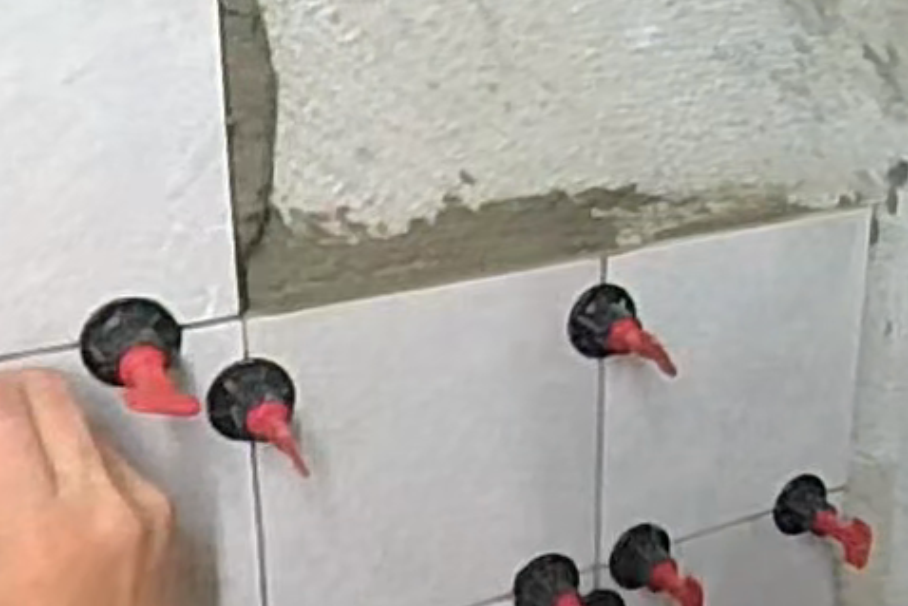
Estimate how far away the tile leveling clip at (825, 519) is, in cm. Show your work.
Opposite edges: (776, 497), (873, 545)
Actual size ≈ 5.2 cm
Size in the image = √((873 − 776)² + (545 − 497)²) = 108 px
Focal length ≈ 1280 px
Distance = focal length × actual size ÷ size in the image = 1280 × 5.2 ÷ 108 = 61.6 cm
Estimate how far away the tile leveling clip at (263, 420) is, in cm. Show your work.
Opposite edges: (223, 369), (306, 476)
Actual size ≈ 4.7 cm
Size in the image = √((306 − 223)² + (476 − 369)²) = 135 px
Distance = focal length × actual size ÷ size in the image = 1280 × 4.7 ÷ 135 = 44.6 cm
